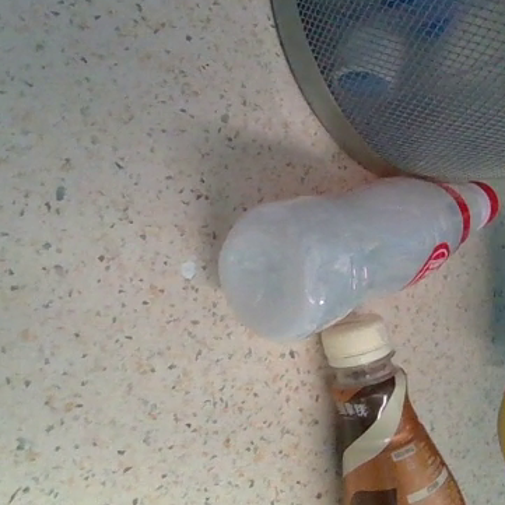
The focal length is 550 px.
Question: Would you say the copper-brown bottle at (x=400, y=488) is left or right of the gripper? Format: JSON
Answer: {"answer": "right"}

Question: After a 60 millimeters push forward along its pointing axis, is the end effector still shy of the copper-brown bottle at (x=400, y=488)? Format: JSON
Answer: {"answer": true}

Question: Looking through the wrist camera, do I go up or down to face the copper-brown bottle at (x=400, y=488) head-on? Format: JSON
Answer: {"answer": "down"}

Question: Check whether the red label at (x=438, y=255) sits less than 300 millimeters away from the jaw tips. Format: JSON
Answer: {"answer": true}

